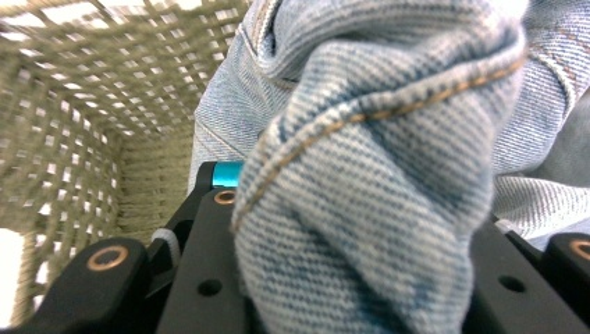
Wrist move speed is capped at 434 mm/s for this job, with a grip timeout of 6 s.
Need depth of the spot at (169, 35) from the camera. I need it in meters.
0.169 m from the camera.

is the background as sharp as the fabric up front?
No, the background is softer.

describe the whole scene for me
A bunched-up piece of light blue denim with tan stitching fills the middle of the view, right in front of the black gripper. Behind it on the left is a beige woven surface that looks like the inside of a basket. Dark gripper parts with copper-coloured round fittings show along the bottom corners.

How far off is the spot at (17, 50) from the denim at (369, 202) (meters)?
I'd say 0.198 m.

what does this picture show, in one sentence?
A close-up of crumpled light blue denim at a black gripper, with a beige woven basket-like surface behind it.

Check if the denim at (369, 202) is closer to camera than the spot at (17, 50).
yes

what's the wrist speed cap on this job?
The wrist speed cap is 434 mm/s.

What is the true 3D distance from the spot at (127, 36) to the spot at (489, 18) (meters)?
Roughly 0.174 m.

